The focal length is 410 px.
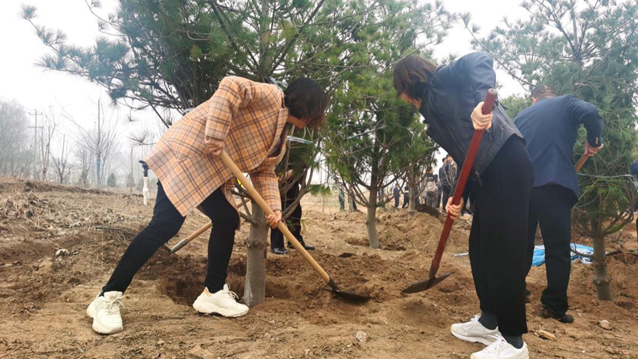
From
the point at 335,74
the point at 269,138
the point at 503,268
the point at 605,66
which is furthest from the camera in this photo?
the point at 605,66

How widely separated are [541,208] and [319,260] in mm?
1986

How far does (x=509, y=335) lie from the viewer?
1815 millimetres

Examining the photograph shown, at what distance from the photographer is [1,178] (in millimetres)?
7926

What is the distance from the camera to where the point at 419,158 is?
596 cm

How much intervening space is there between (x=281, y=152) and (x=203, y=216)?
224 inches

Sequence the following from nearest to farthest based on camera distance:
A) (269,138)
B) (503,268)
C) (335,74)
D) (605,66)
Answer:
(503,268) < (269,138) < (335,74) < (605,66)

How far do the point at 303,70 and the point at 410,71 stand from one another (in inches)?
40.5

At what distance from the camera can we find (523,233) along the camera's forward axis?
1.81m

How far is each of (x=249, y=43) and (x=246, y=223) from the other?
4925 millimetres

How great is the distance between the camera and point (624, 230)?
326 inches

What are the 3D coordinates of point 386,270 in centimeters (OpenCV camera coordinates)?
(61, 82, 367)

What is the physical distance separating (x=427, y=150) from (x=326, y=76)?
124 inches

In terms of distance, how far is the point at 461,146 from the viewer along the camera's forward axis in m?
1.96

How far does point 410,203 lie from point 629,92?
453 cm

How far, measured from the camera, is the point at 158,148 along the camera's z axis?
2113mm

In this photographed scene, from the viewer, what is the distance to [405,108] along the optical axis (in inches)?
193

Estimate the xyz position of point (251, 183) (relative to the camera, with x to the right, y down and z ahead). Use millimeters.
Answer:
(-399, 25, 2395)

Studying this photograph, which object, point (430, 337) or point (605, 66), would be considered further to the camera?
point (605, 66)

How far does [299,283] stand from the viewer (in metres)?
3.12

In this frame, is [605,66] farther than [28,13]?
Yes

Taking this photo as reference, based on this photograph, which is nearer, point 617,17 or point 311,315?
point 311,315

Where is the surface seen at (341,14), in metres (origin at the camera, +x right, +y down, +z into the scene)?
(0.22, -1.61, 3.99)
